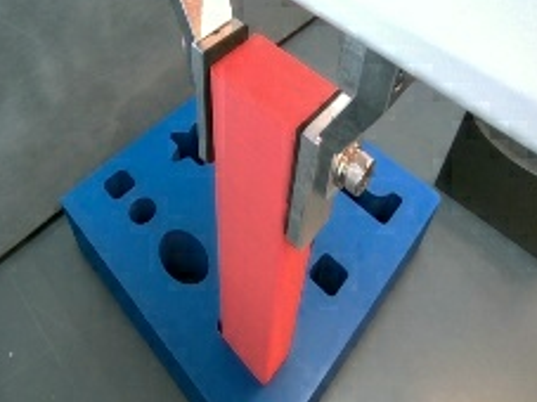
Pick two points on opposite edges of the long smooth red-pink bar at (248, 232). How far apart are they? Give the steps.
Real size: about 13.9 cm
Edges: (231, 343), (278, 49)
Size in pixels = sqrt((278 - 231)^2 + (343 - 49)^2) = 298 px
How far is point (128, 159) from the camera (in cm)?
32.7
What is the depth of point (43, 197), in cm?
35.2
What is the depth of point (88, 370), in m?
0.291
